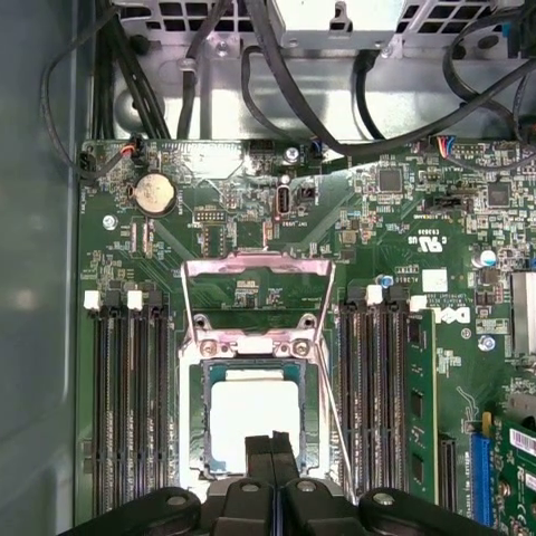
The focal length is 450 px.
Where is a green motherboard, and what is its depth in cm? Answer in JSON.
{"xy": [422, 239], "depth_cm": 23.1}
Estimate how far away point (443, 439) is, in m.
0.22
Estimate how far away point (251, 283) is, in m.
0.23
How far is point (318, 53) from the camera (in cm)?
24.6
